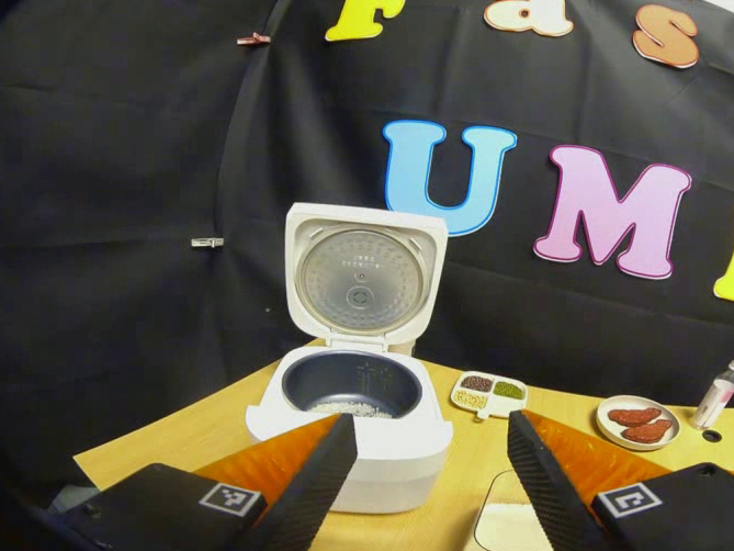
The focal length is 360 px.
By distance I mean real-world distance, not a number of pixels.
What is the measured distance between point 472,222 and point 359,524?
2.392 ft

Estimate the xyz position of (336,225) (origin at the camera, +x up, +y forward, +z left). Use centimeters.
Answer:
(8.1, 49.9, 4.5)

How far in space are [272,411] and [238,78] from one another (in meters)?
1.035

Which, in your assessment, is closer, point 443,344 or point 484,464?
point 484,464

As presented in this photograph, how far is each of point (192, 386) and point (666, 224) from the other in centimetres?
143.9

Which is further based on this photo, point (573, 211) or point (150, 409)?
point (150, 409)

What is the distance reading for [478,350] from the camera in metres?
0.839

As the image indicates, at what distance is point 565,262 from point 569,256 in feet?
0.067

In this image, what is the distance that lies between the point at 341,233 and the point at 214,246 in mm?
637

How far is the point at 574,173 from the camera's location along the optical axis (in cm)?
65.5

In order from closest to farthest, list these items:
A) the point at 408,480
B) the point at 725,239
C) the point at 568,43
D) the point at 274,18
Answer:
the point at 408,480 → the point at 725,239 → the point at 568,43 → the point at 274,18

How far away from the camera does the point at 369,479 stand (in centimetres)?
31.1

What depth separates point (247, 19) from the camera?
779 mm

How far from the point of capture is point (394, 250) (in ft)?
1.688

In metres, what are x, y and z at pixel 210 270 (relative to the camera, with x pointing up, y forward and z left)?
(0.013, 1.015, 0.490)

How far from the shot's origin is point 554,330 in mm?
744

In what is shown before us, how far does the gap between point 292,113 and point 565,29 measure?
2.573 ft

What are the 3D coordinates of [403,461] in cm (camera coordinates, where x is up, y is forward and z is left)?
(-21.0, 30.3, -2.7)

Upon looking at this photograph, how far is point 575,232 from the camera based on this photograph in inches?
26.89

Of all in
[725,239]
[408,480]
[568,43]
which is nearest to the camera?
[408,480]

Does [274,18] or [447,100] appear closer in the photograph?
[447,100]

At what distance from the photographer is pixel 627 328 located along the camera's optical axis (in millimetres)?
653

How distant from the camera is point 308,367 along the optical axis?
1.779ft
